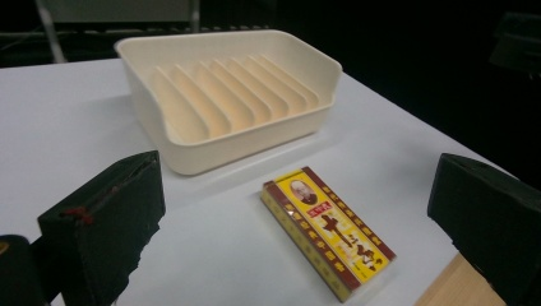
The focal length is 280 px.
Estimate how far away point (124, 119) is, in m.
0.34
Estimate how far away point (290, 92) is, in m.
0.34
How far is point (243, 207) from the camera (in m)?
0.27
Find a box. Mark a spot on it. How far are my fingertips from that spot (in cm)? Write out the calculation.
Where the fingertips would meet: pixel (294, 171), depth ≈ 11.4 cm
Box: pixel (348, 254), depth ≈ 22.5 cm
Ahead = object depth − fingertip depth = 22.5 − 11.4 = 11.1 cm
Right of the fingertips ≈ 5.4 cm
Down from the fingertips ≈ 7.5 cm
Total distance = √(ahead² + right² + down²) = √(11.1² + 5.4² + 7.5²) = 14.4 cm
